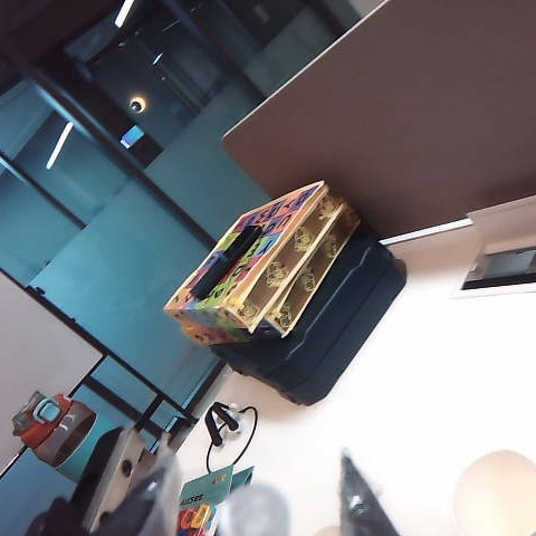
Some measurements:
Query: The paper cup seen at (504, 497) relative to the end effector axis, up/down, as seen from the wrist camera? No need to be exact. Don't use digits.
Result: Down eleven inches.
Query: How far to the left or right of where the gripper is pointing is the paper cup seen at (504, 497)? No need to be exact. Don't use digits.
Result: Right six inches.
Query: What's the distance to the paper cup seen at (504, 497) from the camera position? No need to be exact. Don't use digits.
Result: Fifteen inches.
